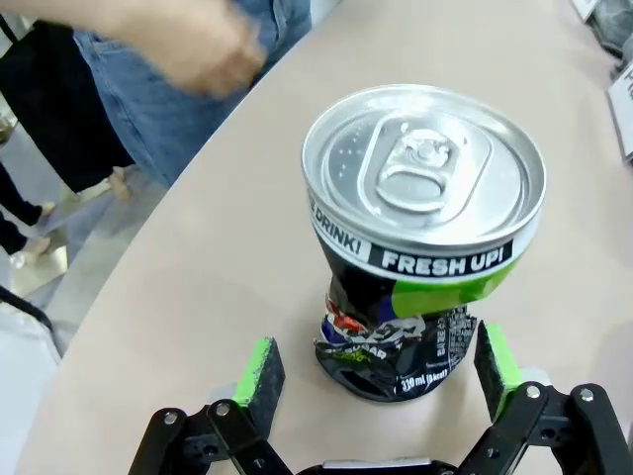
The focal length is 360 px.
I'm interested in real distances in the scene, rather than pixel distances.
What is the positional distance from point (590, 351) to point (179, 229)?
0.876 ft

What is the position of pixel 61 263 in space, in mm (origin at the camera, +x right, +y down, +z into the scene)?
(-1054, 86, 1219)

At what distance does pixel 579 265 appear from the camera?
18.6 cm

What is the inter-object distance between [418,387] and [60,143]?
1383 mm

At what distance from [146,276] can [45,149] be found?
1.253 m

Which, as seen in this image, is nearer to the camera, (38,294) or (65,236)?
(38,294)

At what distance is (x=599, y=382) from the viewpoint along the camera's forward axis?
0.490 ft

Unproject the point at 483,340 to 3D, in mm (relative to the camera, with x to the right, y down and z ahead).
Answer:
(65, 39, 127)

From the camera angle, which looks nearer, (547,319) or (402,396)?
(402,396)

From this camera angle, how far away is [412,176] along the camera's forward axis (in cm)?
7.0

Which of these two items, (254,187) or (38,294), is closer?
(254,187)

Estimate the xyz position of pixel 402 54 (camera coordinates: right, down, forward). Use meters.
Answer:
(0.080, -0.176, 0.299)

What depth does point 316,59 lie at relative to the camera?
0.989 ft

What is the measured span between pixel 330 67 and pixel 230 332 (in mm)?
238

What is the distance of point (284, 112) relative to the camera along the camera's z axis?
266 mm

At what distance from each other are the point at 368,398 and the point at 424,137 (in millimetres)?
124

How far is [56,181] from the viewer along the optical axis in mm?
1467

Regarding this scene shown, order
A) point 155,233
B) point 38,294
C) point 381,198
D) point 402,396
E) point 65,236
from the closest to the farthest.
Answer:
point 381,198
point 402,396
point 155,233
point 38,294
point 65,236

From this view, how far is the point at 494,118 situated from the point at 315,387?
0.472 feet

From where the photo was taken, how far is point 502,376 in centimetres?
9.7

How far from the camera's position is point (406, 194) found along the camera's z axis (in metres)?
0.067

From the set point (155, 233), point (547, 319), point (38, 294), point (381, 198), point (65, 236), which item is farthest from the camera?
point (65, 236)

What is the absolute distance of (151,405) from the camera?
0.166m
